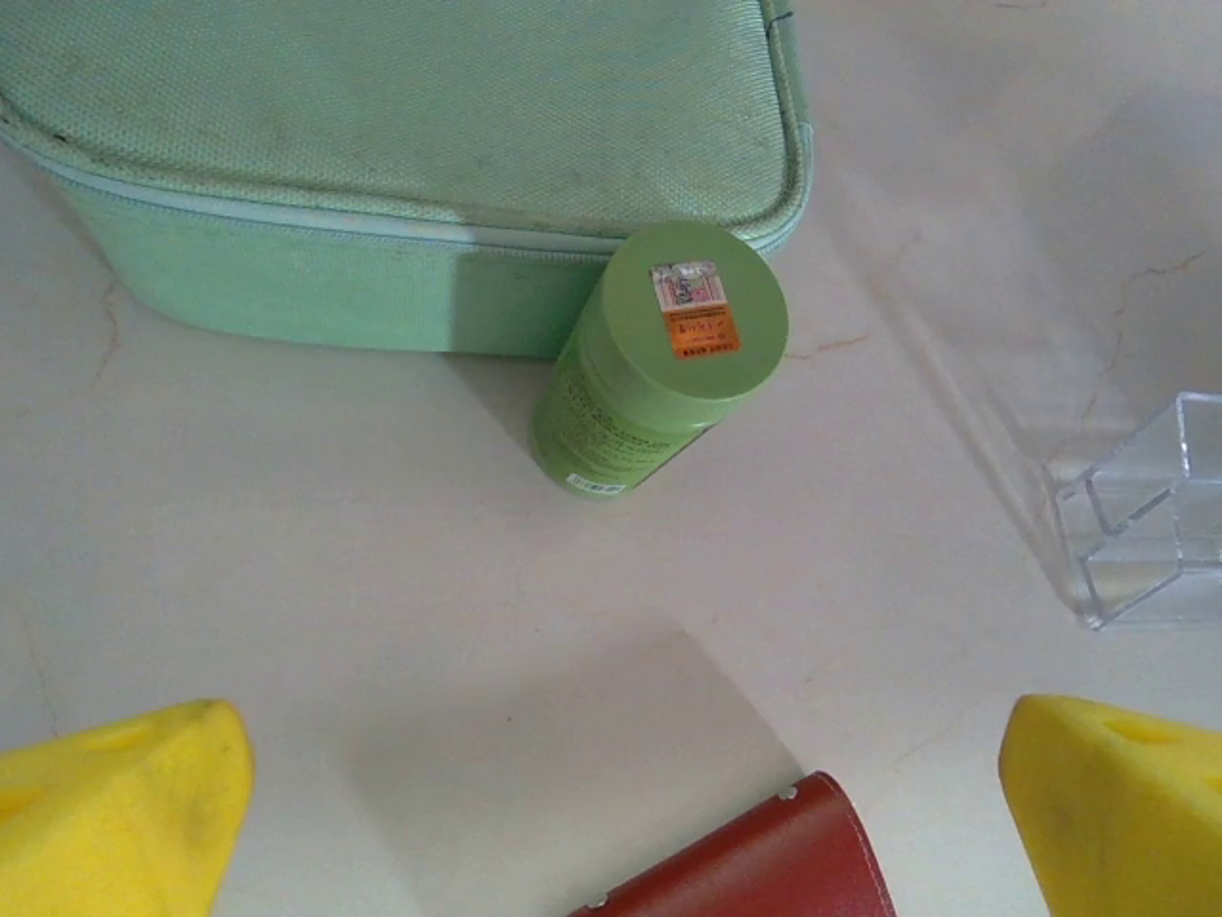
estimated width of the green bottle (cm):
4.5
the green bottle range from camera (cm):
17.6
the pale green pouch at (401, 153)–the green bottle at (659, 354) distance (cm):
8.5
